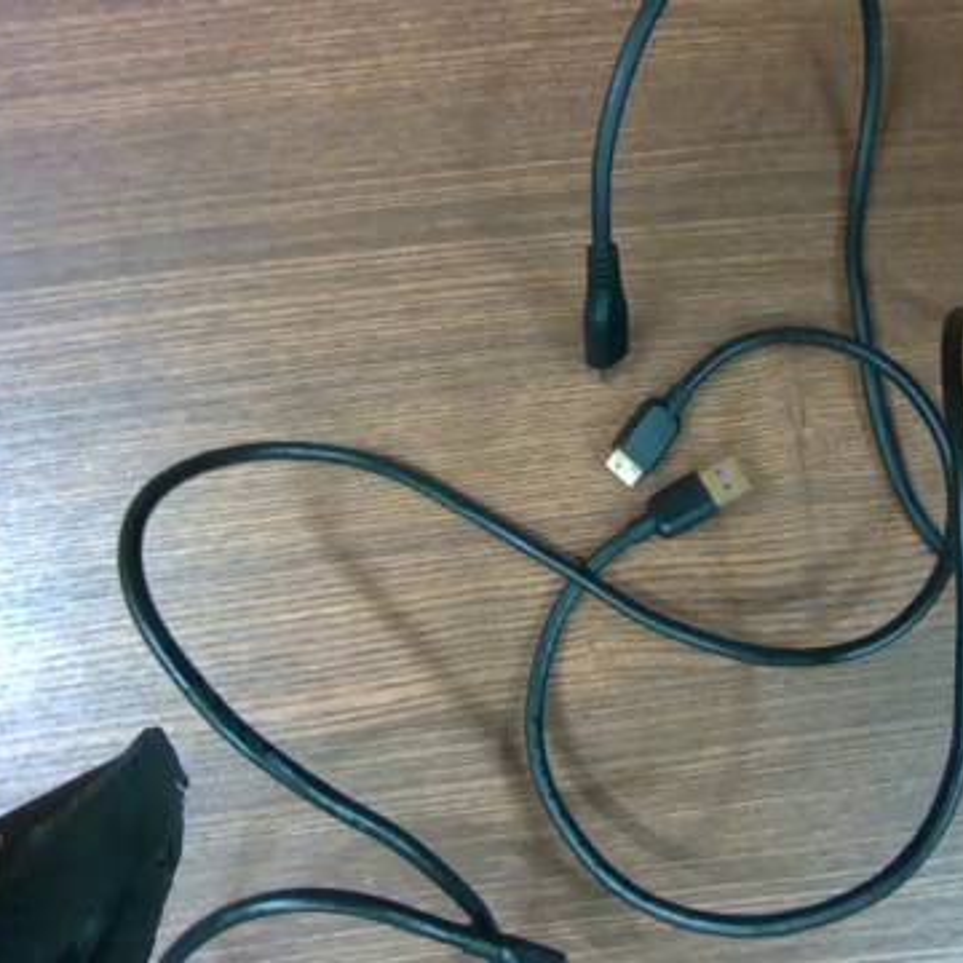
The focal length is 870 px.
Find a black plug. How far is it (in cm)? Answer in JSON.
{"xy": [603, 303], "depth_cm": 26.1}
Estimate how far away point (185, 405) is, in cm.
27.3
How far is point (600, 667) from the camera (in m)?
0.272
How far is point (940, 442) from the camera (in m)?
0.288
